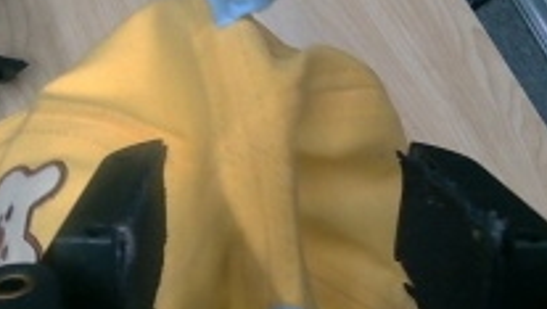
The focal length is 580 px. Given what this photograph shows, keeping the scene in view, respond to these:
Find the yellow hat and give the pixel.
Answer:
(236,191)

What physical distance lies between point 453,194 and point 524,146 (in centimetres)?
43.4

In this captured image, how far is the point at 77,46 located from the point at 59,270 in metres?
0.407

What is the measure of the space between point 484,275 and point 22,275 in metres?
0.058

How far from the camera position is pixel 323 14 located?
0.484m

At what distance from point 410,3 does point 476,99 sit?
0.098 meters

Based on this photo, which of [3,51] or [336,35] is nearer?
[3,51]

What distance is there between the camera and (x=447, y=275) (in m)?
0.085

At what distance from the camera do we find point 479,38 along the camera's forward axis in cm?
50.6

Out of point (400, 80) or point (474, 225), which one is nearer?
point (474, 225)

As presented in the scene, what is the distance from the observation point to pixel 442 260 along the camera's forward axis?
0.087 m

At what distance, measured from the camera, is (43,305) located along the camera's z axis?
2.44 inches

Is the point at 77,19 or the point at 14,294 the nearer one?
the point at 14,294

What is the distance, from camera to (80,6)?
45.1 cm

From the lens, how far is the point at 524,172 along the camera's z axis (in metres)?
0.474

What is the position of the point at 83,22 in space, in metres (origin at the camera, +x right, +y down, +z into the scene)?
(-0.152, -0.105, 0.448)

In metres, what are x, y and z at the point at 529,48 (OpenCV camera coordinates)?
(0.549, -0.228, 1.288)

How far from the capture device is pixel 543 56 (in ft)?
4.223
